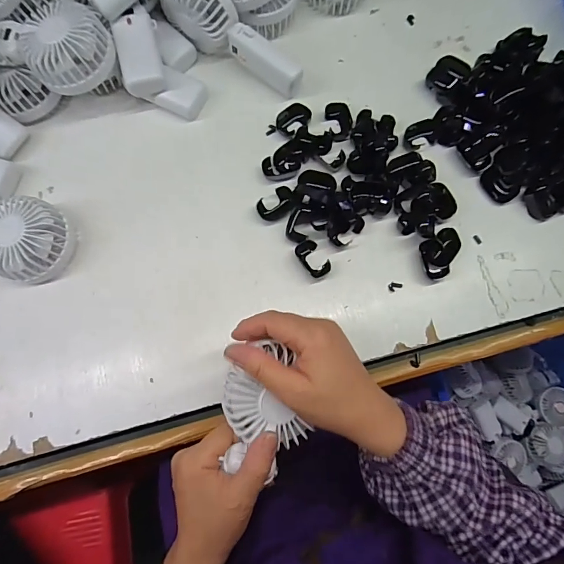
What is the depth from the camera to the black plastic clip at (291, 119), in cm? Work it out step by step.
Opposite edges: (266, 135), (307, 106)
Real size across the line of sight ≈ 5.8 cm
Size in the image = sqrt((307 - 266)^2 + (135 - 106)^2) = 50 px
Focal length ≈ 380 px
Distance = focal length * real size / size in the image = 380 * 5.8 / 50 = 44.1 cm
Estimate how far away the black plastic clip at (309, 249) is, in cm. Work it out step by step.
Opposite edges: (300, 242), (326, 275)
Real size across the line of sight ≈ 4.5 cm
Size in the image = sqrt((326 - 300)^2 + (275 - 242)^2) = 42 px
Distance = focal length * real size / size in the image = 380 * 4.5 / 42 = 40.7 cm
